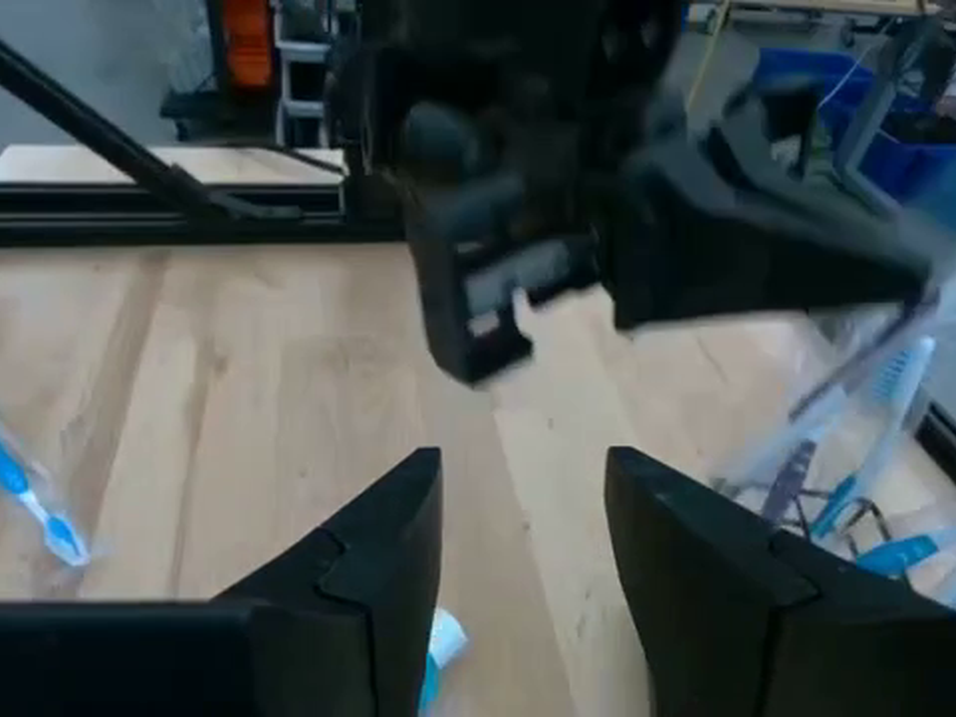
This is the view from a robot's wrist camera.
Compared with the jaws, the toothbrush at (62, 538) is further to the left in the image.
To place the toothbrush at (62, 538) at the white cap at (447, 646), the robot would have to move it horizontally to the right in the image.
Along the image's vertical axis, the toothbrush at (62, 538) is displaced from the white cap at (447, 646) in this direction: up.
